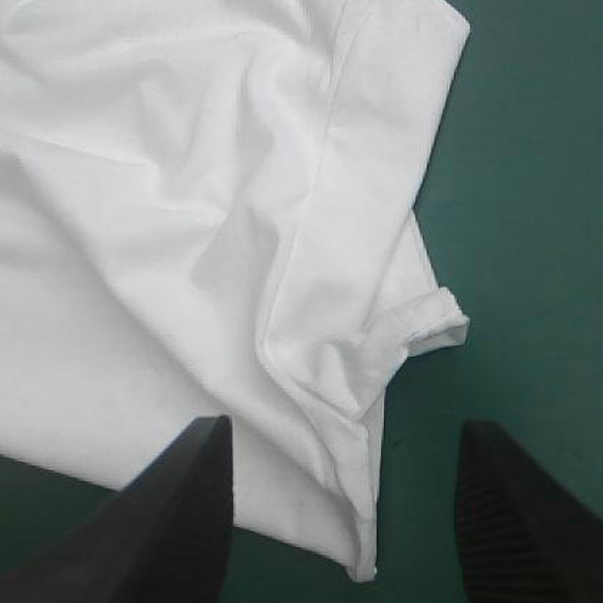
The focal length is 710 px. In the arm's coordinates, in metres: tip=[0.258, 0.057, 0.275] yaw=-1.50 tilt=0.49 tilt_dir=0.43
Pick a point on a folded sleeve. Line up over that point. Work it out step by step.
Folded sleeve: pixel (430, 324)
Spot straight below the gripper: (417, 398)
Gap right in the picture ≈ 0.005 m
Gap up in the picture ≈ 0.033 m
Picture right, in the arm's axes = (cos(yaw), sin(yaw)) = (cos(-1.50), sin(-1.50)) = (0.071, -0.997)
Picture up, in the arm's axes = (-sin(yaw), cos(yaw)) = (0.997, 0.071)
Move = gap right · picture right + gap up · picture up = 0.005 · (0.071, -0.997) + 0.033 · (0.997, 0.071) = (0.033, -0.003) m
Goal = tip + move = (0.258, 0.057) + (0.033, -0.003) = (0.291, 0.054) m
Length of the move = √(0.033² + (-0.003)²) = 0.033 m
Lined up before the move (within 0.02 m)? 0.033 ≥ 0.02, so no
